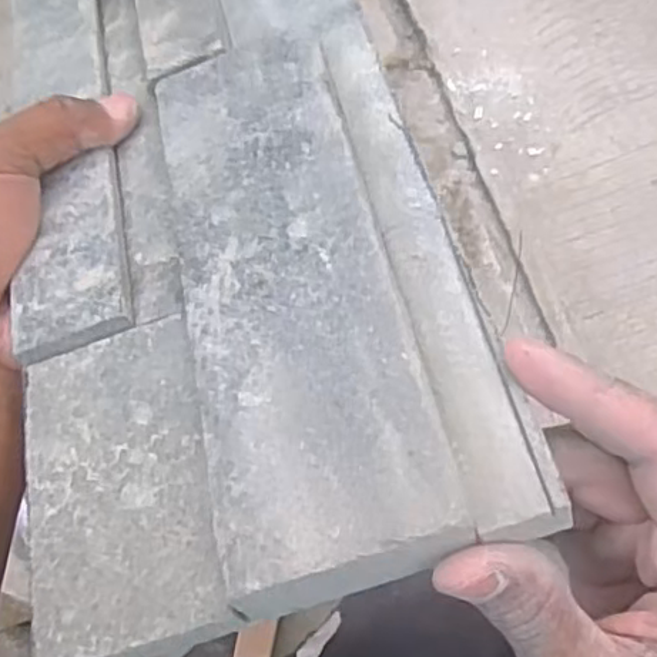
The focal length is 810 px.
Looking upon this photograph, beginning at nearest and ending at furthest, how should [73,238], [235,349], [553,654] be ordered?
1. [553,654]
2. [235,349]
3. [73,238]

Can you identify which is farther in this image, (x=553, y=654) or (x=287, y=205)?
(x=287, y=205)

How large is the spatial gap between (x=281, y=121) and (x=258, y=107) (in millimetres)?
12

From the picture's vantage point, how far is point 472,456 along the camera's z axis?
0.195 m

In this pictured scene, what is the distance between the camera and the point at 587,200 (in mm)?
1352

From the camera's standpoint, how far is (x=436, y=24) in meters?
1.455

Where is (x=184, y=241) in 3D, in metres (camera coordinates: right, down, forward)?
(-0.044, -0.025, 0.256)

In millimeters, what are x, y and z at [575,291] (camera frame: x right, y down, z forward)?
(396, -54, 1326)

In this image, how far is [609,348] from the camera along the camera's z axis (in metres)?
1.289

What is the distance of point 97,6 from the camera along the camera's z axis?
357mm

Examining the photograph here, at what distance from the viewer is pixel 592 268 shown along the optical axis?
4.354ft

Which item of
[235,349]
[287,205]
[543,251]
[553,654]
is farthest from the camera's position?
[543,251]

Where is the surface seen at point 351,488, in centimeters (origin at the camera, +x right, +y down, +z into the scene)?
(0.6, 3.9, 19.2)

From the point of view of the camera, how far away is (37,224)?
0.286 m

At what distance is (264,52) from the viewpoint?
11.67 inches

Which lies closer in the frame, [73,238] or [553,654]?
[553,654]

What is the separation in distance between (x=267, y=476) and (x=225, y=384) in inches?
1.25

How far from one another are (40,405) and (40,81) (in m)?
0.153

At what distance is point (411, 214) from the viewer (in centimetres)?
24.7

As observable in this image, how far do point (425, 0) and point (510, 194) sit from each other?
0.372 m

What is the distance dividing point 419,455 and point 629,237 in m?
1.232

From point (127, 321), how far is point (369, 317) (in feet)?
0.263
